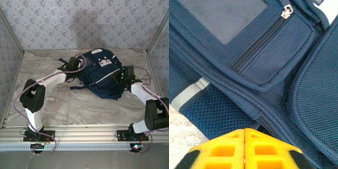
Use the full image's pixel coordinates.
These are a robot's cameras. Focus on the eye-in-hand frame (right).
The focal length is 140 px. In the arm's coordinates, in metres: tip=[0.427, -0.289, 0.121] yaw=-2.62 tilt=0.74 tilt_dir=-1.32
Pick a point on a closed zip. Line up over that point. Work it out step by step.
Closed zip: pixel (260, 44)
Going straight down, the gripper lands at: (235, 132)
Offset right in the image ≈ 0.025 m
Offset up in the image ≈ 0.090 m
Image right, in the arm's axes = (cos(yaw), sin(yaw)) = (cos(-2.62), sin(-2.62)) = (-0.867, -0.498)
Image up, in the arm's axes = (-sin(yaw), cos(yaw)) = (0.498, -0.867)
Move = offset right × image right + offset up × image up = 0.025 × (-0.867, -0.498) + 0.090 × (0.498, -0.867) = (0.023, -0.090) m
Goal = tip + move = (0.427, -0.289) + (0.023, -0.090) = (0.450, -0.379) m
Distance to move = √(0.023² + (-0.090)²) = 0.093 m
Lined up already (within 0.02 m)? 0.093 ≥ 0.02, so no
